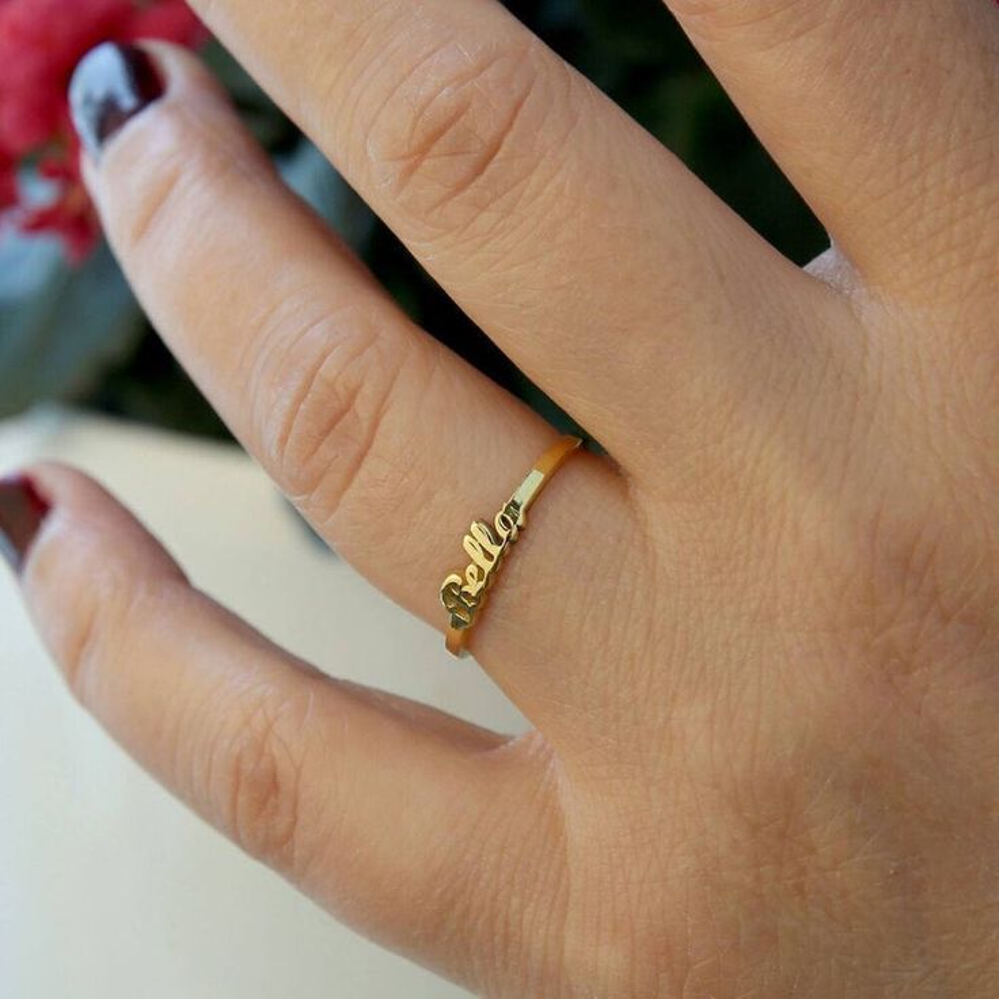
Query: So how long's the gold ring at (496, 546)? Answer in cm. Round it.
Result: 2 centimeters
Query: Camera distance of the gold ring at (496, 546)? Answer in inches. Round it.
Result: 6 inches
